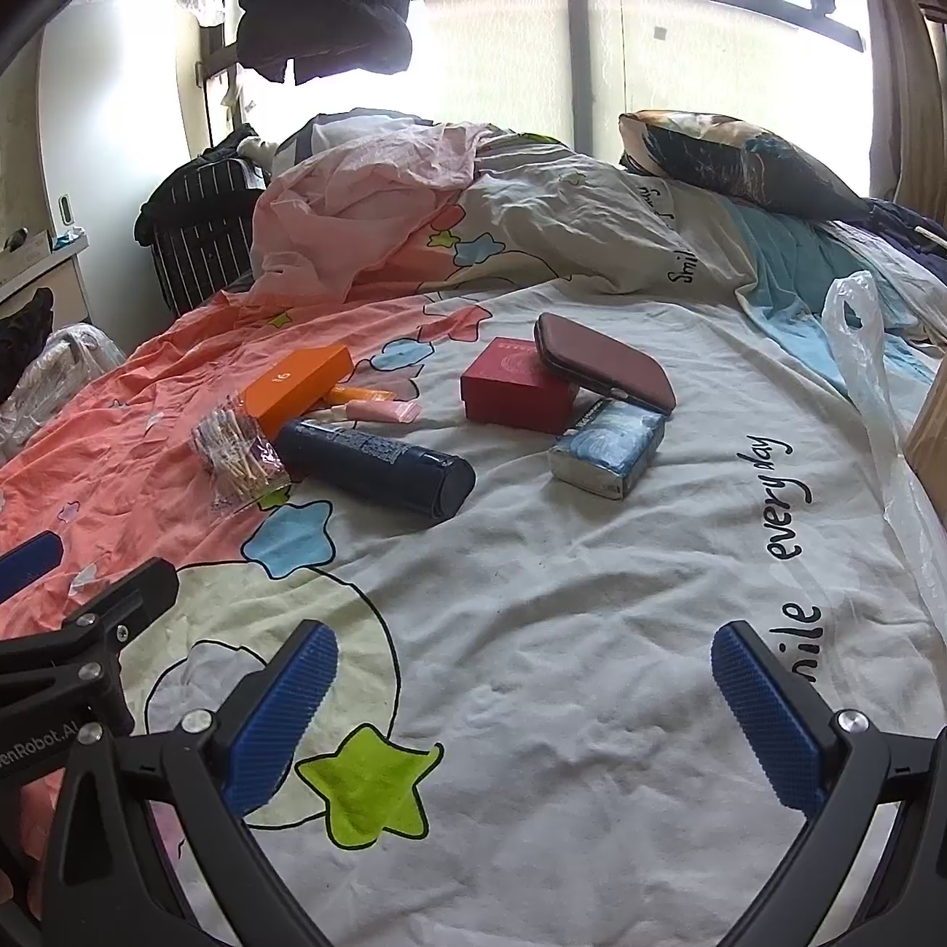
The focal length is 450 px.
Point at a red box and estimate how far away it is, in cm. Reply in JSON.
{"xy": [505, 386], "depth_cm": 27.2}
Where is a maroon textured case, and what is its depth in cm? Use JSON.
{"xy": [606, 366], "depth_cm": 27.6}
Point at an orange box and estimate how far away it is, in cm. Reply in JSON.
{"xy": [303, 376], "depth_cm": 30.1}
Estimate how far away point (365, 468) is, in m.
0.23
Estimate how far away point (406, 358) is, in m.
0.37
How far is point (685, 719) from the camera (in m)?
0.15
